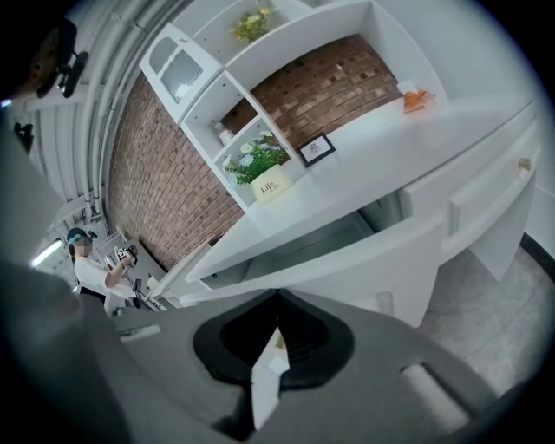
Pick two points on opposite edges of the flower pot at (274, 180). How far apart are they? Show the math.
True span ≈ 10.9 cm
Edges: (255, 195), (286, 173)
Span in pixels = √((286 − 255)² + (195 − 173)²) = 38 px
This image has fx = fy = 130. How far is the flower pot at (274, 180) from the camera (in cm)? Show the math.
Distance from the camera = focal length × true span / span in pixels = 130 × 10.9 / 38 = 37.3 cm
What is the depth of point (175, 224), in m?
1.117
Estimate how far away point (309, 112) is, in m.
0.561
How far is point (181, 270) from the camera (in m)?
0.686
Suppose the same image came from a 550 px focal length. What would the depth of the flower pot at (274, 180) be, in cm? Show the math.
Distance from the camera = focal length × true span / span in pixels = 550 × 10.9 / 38 = 157.8 cm
